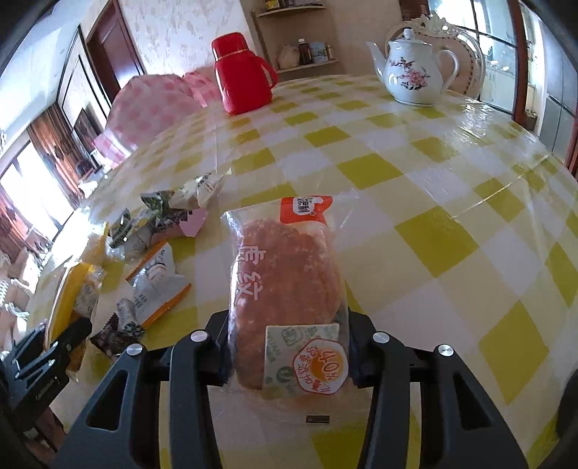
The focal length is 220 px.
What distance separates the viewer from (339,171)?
0.742 ft

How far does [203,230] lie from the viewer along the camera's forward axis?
0.21 meters

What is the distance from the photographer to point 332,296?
0.09 metres

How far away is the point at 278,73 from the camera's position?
3.044 feet

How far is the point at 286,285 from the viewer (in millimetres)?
87

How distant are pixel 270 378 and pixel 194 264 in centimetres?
14.4

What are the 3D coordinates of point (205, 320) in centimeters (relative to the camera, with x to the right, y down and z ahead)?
(-6.3, 6.0, 14.7)

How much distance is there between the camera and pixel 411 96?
0.31m

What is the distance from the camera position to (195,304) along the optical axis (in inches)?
6.20

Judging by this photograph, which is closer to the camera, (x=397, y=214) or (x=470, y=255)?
(x=470, y=255)

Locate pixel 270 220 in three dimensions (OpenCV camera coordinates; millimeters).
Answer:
(-10, -9, 106)

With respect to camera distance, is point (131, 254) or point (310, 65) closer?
point (131, 254)

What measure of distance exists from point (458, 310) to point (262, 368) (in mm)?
124

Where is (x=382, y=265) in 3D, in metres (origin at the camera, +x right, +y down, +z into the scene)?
(0.063, 0.018, 0.144)

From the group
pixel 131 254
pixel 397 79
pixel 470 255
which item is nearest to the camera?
pixel 470 255

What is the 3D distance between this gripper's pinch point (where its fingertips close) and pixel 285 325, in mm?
52

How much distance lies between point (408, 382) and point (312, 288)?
5.1 cm

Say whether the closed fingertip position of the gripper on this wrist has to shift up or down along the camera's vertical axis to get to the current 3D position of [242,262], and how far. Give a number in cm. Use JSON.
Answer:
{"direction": "up", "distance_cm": 2.7}

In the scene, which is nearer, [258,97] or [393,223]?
[393,223]

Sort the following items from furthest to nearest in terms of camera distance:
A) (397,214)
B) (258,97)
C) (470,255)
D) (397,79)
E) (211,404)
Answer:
(258,97)
(397,79)
(397,214)
(470,255)
(211,404)

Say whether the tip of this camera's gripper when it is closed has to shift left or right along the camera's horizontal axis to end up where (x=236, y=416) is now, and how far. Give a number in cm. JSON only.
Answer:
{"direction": "left", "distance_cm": 3.3}

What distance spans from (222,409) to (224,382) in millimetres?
68

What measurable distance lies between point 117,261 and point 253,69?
0.51 metres

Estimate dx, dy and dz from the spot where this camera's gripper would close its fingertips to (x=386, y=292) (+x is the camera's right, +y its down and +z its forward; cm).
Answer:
(6.1, -0.2, 0.2)

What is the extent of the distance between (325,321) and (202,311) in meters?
0.11

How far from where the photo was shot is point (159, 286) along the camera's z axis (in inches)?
6.03

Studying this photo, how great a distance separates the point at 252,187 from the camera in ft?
0.80
